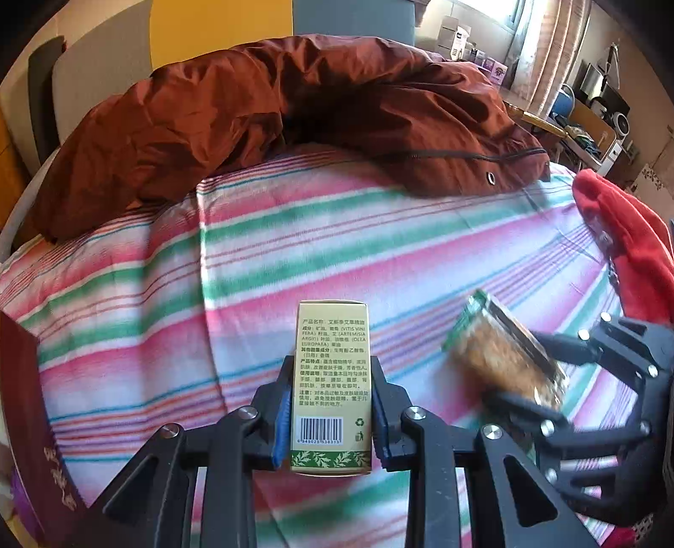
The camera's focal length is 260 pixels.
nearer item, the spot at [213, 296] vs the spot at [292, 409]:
The spot at [292, 409]
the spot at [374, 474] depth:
3.8 inches
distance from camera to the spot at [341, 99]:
8.3 inches
